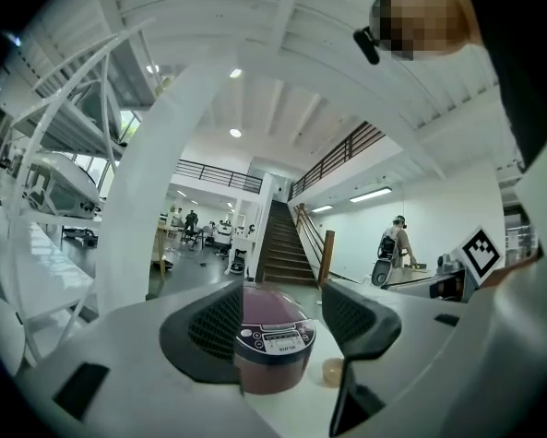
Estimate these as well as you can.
### which of the spot at <230, 180> and the spot at <341, 233> does the camera see from farther away
a) the spot at <230, 180>
b) the spot at <341, 233>
a

### Is the spot at <272, 94> nearer the camera than the spot at <252, 125>, or is it the reverse?
a) the spot at <252, 125>
b) the spot at <272, 94>
b

### How far does the camera sit from the spot at <339, 276>?
a) 6.4 feet
b) 12.5 feet
c) 3.2 feet
d) 1.7 feet
b

### Compared with the spot at <220, 228>, is the spot at <327, 99> closer to the camera?
a) No
b) Yes
b

